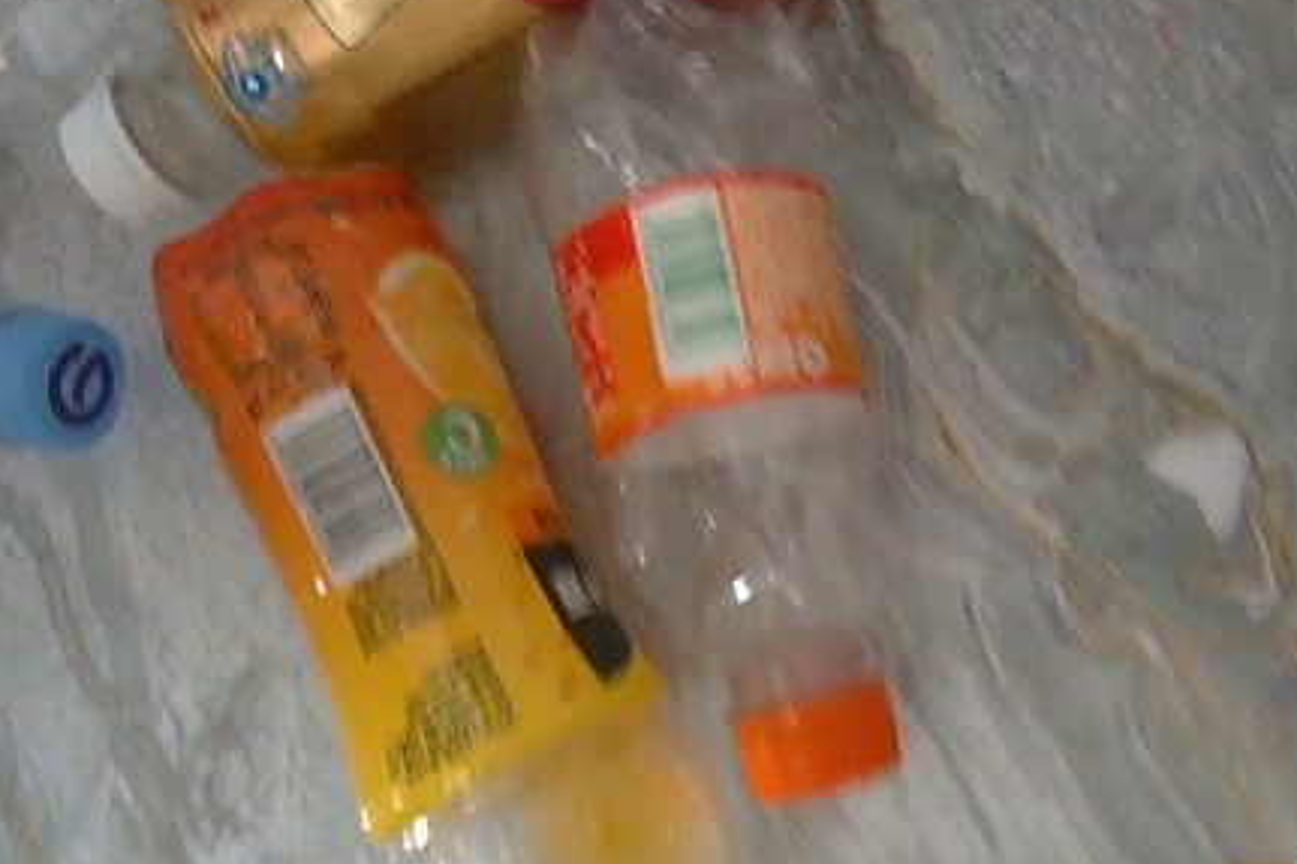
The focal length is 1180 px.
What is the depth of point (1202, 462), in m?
0.239
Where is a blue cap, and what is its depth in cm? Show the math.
Location: (43, 371)
Endpoints: (40, 448), (51, 310)
Size in pixels = sqrt((51 - 40)^2 + (448 - 310)^2) = 138 px
Physical size: about 3.1 cm
Distance from the camera = focal length * physical size / size in pixels = 1180 * 3.1 / 138 = 26.5 cm
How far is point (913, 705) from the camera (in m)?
0.246
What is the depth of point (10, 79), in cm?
32.0
